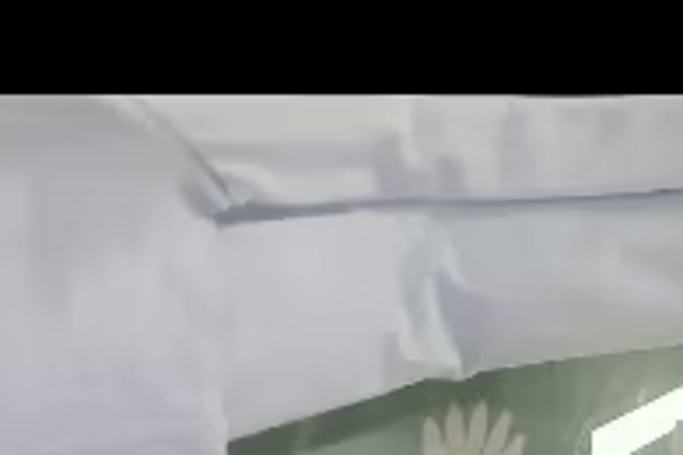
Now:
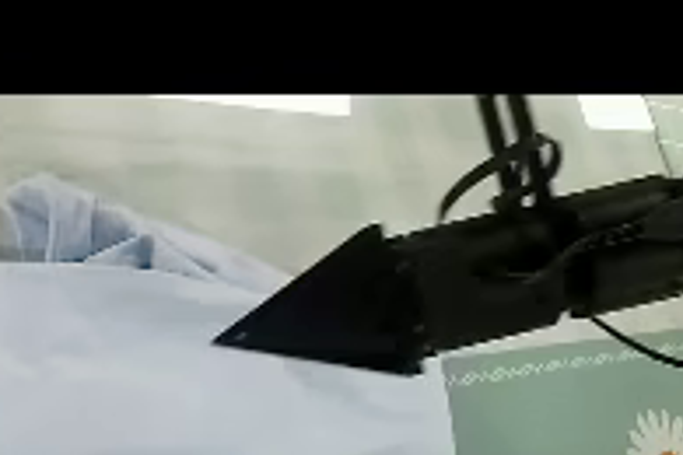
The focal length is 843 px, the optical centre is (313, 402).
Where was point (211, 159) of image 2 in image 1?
out of view
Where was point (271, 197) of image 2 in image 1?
out of view
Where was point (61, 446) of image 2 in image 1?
out of view
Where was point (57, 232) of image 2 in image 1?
out of view
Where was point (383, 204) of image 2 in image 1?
out of view
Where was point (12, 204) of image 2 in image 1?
out of view
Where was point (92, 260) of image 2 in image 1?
out of view
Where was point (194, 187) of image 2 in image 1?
out of view
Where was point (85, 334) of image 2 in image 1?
out of view
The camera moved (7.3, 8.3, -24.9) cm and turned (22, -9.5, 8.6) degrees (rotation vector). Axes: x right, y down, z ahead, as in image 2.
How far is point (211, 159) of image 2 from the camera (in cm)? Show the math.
In image 1: out of view, so can't triangulate
Depth ≈ 58.4 cm
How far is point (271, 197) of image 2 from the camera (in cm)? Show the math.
In image 1: out of view, so can't triangulate
Depth ≈ 60.2 cm
